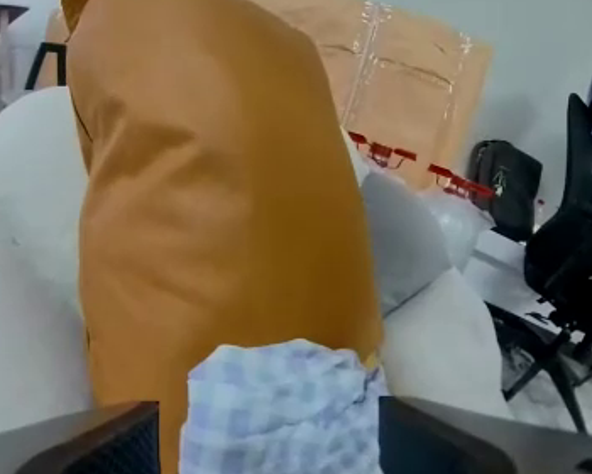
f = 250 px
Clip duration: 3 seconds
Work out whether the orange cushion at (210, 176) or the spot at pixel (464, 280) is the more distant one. The spot at pixel (464, 280).
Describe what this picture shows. A gripper is at a checked cloth in front of a large tan-orange cushion, with pale cushions around it and a cardboard box, a black bag and a black office chair behind.
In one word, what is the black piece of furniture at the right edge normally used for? Sitting
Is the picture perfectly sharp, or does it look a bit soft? The picture looks a bit soft, with fine details slightly blurred.
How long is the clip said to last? The clip is said to last 3 seconds.
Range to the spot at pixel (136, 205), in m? Approx. 0.15 m.
